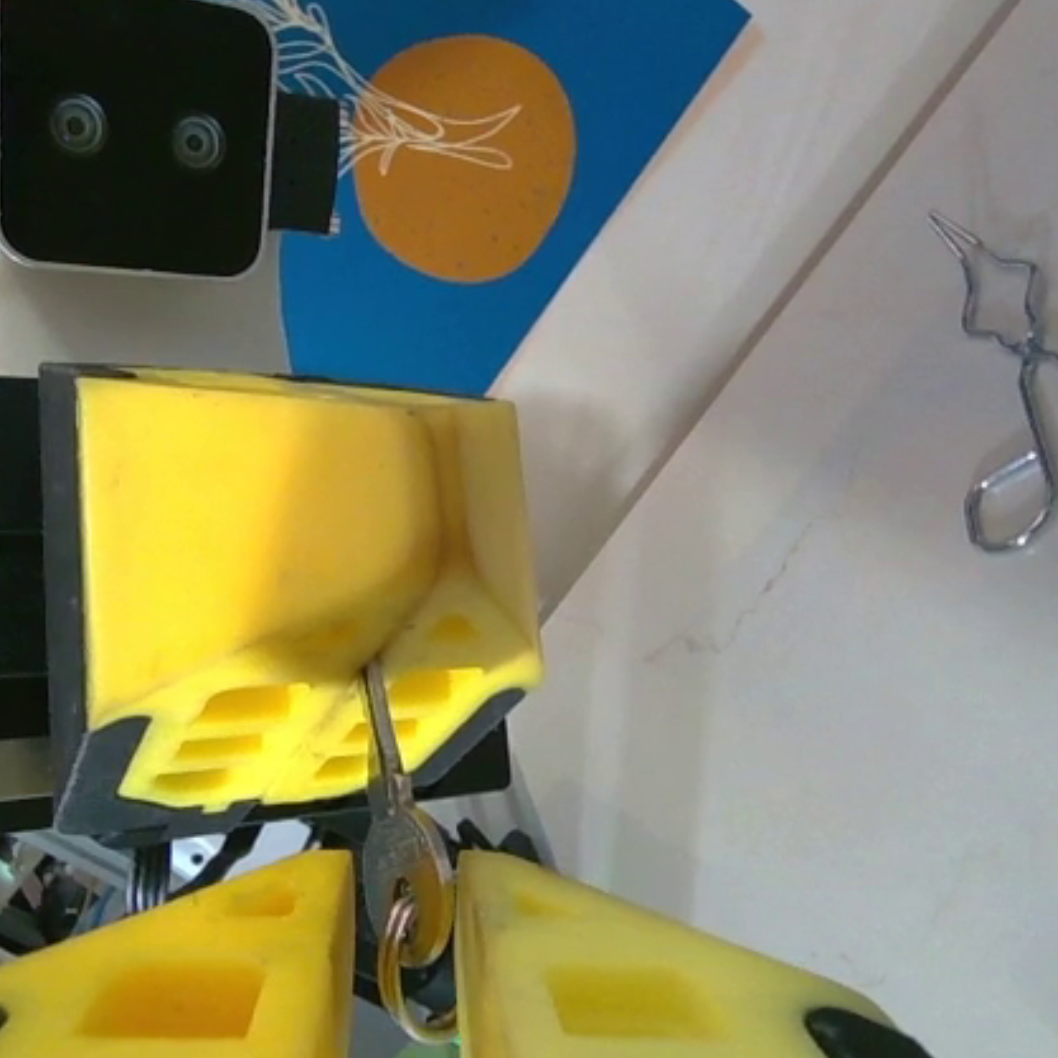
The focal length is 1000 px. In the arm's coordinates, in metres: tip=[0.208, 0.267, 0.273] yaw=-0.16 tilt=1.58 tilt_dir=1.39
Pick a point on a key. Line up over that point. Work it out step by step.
Key: pixel (389, 810)
Spot straight below the gripper: (404, 897)
Offset right in the picture ≈ 0.006 m
Offset up in the picture ≈ 0.003 m
Picture right, in the arm's axes = (cos(yaw), sin(yaw)) = (cos(-0.16), sin(-0.16)) = (0.987, -0.159)
Picture up, in the arm's axes = (-sin(yaw), cos(yaw)) = (0.159, 0.987)
Move = offset right × picture right + offset up × picture up = 0.006 × (0.987, -0.159) + 0.003 × (0.159, 0.987) = (0.006, 0.002) m
Target = tip + move = (0.208, 0.267) + (0.006, 0.002) = (0.214, 0.269) m
Length of the move = √(0.006² + 0.002²) = 0.006 m
Lined up before the move (within 0.02 m)? 0.006 < 0.02, so yes
